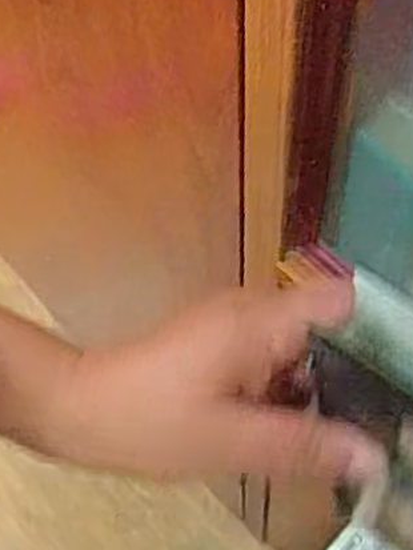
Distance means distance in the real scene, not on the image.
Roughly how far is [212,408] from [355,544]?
9.18 inches

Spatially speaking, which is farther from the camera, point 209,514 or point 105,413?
point 209,514

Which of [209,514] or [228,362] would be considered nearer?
[228,362]

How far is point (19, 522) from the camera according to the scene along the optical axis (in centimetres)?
133.8

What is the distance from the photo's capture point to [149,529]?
1.311 meters

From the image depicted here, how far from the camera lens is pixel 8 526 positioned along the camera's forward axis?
1334 millimetres

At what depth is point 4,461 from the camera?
139.4 cm

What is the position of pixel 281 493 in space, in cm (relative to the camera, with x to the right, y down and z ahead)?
(11.2, 31.2, 125.5)

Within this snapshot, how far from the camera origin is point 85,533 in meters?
1.325

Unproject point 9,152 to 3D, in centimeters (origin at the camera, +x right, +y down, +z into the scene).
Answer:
(-37.6, -23.9, 164.0)

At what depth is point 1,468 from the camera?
4.556 ft

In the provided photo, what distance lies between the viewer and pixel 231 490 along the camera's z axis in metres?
1.307

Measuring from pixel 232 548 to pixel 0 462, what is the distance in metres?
0.391

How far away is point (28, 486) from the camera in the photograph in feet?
4.495

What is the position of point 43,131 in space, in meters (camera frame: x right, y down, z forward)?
(-0.302, -0.270, 1.577)

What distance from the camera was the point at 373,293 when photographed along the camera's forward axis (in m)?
0.292

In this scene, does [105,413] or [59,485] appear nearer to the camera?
[105,413]

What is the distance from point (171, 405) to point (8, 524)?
1.087 meters

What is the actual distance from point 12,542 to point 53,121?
71.1 centimetres

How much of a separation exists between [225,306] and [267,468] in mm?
64

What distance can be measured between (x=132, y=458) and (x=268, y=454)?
0.175 ft
